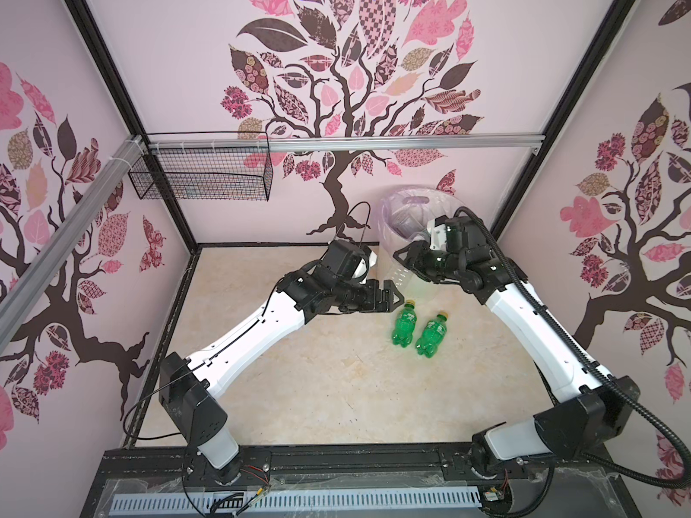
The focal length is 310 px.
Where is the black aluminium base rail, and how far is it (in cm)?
(598, 471), 74.1 cm
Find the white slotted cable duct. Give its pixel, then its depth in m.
(324, 500), 0.711 m
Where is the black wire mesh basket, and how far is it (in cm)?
(229, 161), 95.0 cm
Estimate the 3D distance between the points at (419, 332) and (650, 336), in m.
0.51
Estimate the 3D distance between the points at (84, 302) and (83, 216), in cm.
19.9
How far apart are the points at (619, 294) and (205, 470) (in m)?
1.05
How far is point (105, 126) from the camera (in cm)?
80.7
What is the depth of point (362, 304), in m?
0.64
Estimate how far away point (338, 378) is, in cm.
89.6
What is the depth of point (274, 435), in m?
0.81
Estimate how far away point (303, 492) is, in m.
0.72
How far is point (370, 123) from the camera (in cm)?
92.2
